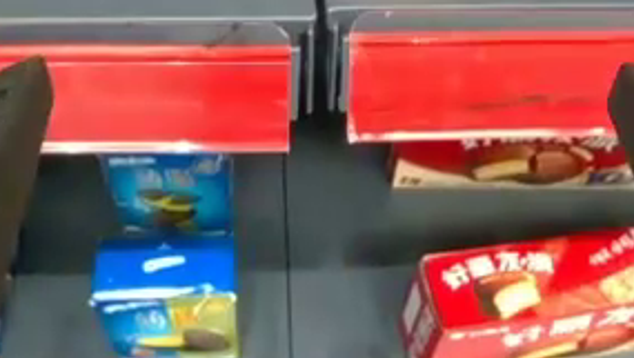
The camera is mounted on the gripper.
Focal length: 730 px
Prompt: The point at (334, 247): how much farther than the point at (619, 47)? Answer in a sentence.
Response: It's 15.8 inches farther away.

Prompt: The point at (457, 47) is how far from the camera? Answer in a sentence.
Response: The camera is 9.6 inches from the point at (457, 47).

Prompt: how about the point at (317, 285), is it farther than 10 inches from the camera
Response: yes

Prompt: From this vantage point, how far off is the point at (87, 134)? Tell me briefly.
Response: 10.0 inches or so.

